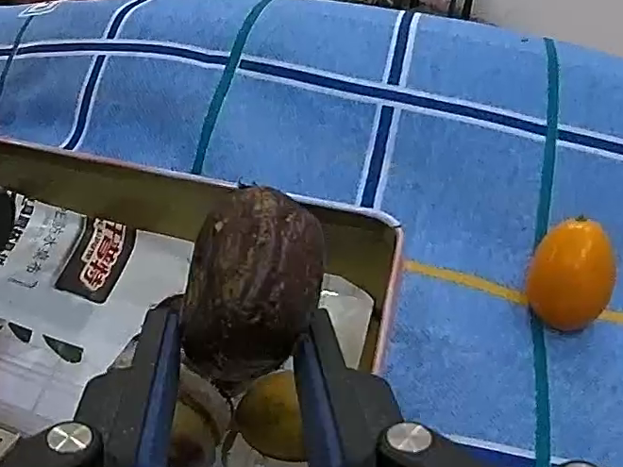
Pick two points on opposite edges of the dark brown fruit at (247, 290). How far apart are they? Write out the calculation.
Physical size ≈ 2.5 cm
Opposite edges: (188, 278), (316, 306)
Size in the image = √((316 − 188)² + (306 − 278)²) = 131 px
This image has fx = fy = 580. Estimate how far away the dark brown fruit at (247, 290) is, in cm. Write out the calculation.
Distance = focal length × physical size / size in the image = 580 × 2.5 / 131 = 11.1 cm
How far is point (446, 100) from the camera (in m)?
0.255
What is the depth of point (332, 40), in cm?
28.3
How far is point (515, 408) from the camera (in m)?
0.164
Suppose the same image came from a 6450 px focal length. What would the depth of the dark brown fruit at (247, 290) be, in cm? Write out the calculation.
Distance = focal length × physical size / size in the image = 6450 × 2.5 / 131 = 123.1 cm
